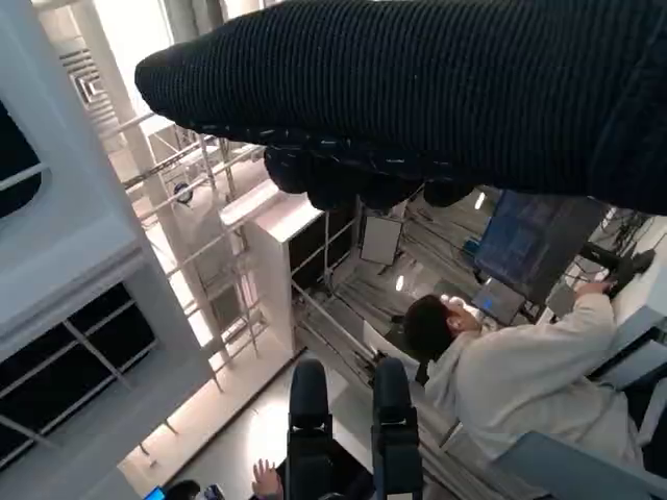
<question>From the seated person at <500, 366>, how far is the spot at pixel <478, 350>?</question>
<answer>~0.064 meters.</answer>
<question>distance the spot at pixel <482, 374> and the spot at pixel <507, 391></question>
<answer>~0.067 meters.</answer>
<question>Estimate the distance from the camera to the spot at pixel <544, 361>.</question>
<answer>~0.973 meters.</answer>
<question>Could you estimate how far the spot at pixel <478, 381> is from the camera?</question>
<answer>~1.048 meters.</answer>
<question>Where along the depth axis is the spot at pixel <586, 357>, counting from the camera?</question>
<answer>~0.952 meters.</answer>
<question>Find the depth of the spot at pixel <585, 350>.</question>
<answer>~0.942 meters.</answer>
